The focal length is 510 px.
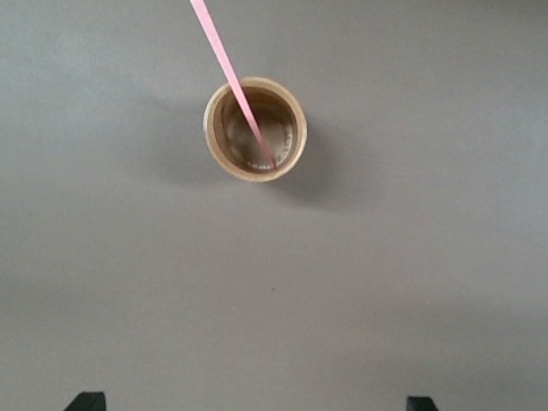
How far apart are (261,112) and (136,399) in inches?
13.42

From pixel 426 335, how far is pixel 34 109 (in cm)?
47.7

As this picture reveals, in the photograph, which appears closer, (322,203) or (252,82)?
(252,82)

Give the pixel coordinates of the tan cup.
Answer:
(256,132)

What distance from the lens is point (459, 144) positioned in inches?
20.70

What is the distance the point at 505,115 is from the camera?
521 mm

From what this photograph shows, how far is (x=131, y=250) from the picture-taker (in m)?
0.546

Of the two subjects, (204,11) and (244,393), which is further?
(244,393)

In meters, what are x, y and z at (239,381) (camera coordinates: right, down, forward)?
(-0.038, 0.193, 0.555)

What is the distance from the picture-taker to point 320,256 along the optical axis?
0.540m

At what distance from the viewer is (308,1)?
0.519 meters

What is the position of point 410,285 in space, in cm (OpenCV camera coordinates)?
(14.7, 8.6, 53.9)

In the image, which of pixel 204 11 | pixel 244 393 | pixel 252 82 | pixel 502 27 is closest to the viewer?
pixel 204 11

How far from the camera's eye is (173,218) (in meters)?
0.542

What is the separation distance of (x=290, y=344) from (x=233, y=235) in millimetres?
134

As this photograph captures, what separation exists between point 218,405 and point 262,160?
0.274 m

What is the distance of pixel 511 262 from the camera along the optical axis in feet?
1.750

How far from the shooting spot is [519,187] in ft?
1.729
